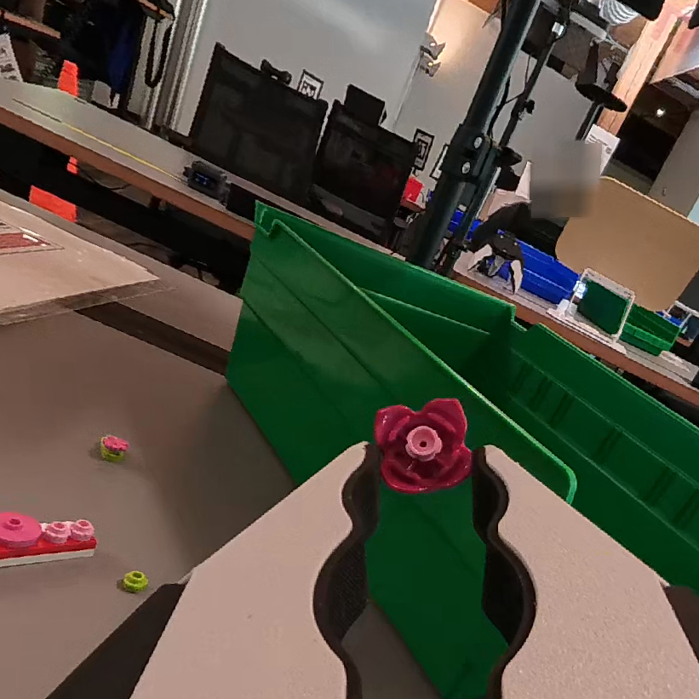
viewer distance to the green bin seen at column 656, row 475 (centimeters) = 37.7
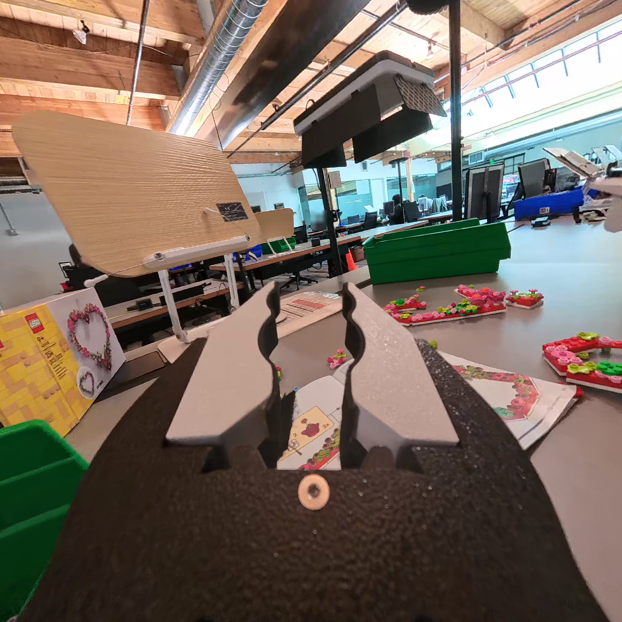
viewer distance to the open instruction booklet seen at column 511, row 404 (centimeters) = 21.2
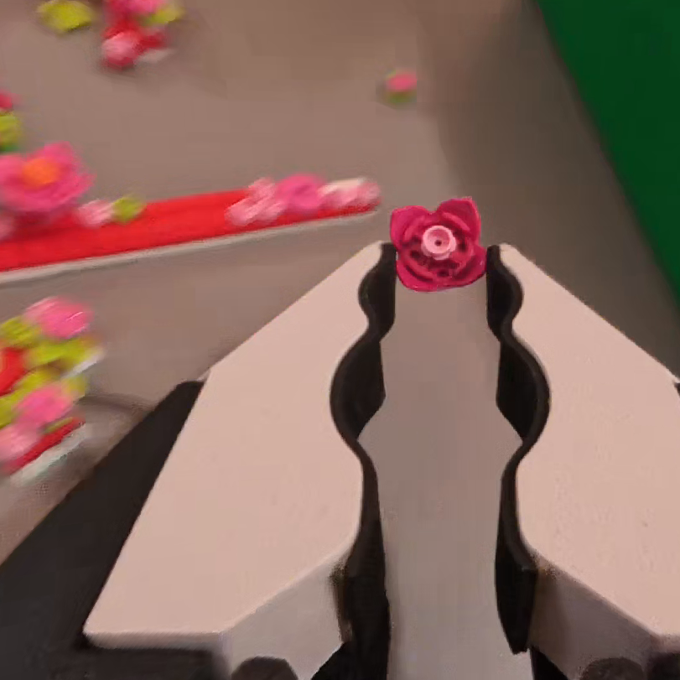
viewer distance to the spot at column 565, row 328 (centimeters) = 10.2
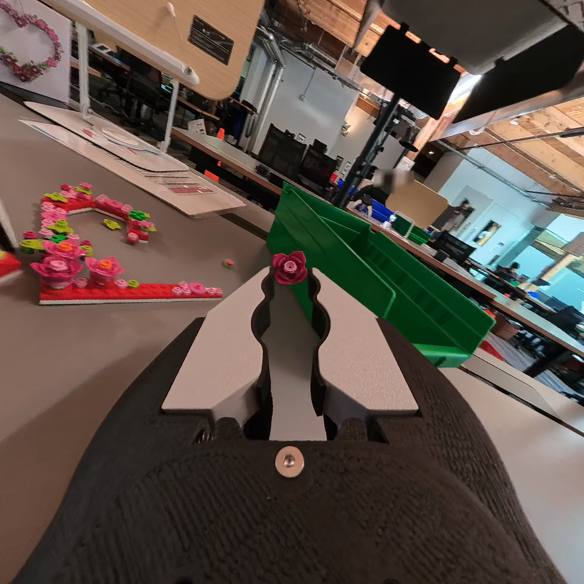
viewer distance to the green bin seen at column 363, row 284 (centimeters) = 22.0
